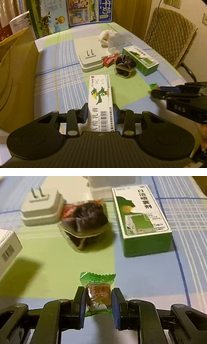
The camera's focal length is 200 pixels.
**Question:** Is the green-wrapped candy @ [98, 292] in excess of 9 centimetres from the lens?
**Answer:** yep

**Question:** Determine the additional camera distance of the spot at pixel [117, 185] over the spot at pixel [72, 251].
**Answer:** How much farther the spot at pixel [117, 185] is than the spot at pixel [72, 251] from the camera: 5.9 centimetres.

**Question:** Compute the depth of the green spray box @ [140, 220] in camera coordinates.
**Answer:** The range from the camera to the green spray box @ [140, 220] is 22.5 centimetres.

**Question:** Estimate the camera's range to the spot at pixel [200, 260].
**Answer:** The depth at the spot at pixel [200, 260] is 21.5 centimetres.

**Question:** distance between the green spray box @ [140, 220] and the spot at pixel [193, 255]?
**Answer:** The distance of the green spray box @ [140, 220] from the spot at pixel [193, 255] is about 7.7 centimetres.

**Question:** What's the 3D distance the spot at pixel [165, 302] to the green-wrapped candy @ [98, 292]?
**Answer:** A straight line from the spot at pixel [165, 302] to the green-wrapped candy @ [98, 292] would be 8.5 centimetres long.

**Question:** Depth to the spot at pixel [36, 201], please.
**Answer:** From the lens, the spot at pixel [36, 201] is about 28.1 centimetres away.

**Question:** Is the spot at pixel [165, 302] located more distant from the camera compared to the spot at pixel [102, 249]?
**Answer:** nope

